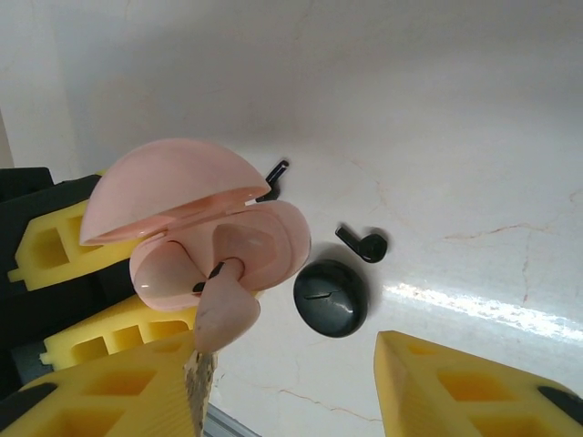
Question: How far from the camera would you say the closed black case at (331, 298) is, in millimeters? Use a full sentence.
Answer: Along the camera's viewing axis, the closed black case at (331, 298) is 211 millimeters out.

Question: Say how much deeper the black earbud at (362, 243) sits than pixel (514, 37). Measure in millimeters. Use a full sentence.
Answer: The front-to-back separation from pixel (514, 37) back to the black earbud at (362, 243) is 59 millimeters.

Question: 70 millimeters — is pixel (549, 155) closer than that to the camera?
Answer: No

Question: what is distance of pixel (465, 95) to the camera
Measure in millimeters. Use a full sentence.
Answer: Pixel (465, 95) is at a depth of 161 millimeters.

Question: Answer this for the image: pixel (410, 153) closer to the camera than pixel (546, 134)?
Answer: No

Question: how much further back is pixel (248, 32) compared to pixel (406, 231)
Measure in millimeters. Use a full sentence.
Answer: From the camera, pixel (248, 32) is more distant than pixel (406, 231) by 31 millimeters.

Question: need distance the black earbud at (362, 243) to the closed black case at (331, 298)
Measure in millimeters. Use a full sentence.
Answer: From the black earbud at (362, 243) to the closed black case at (331, 298) it is 38 millimeters.

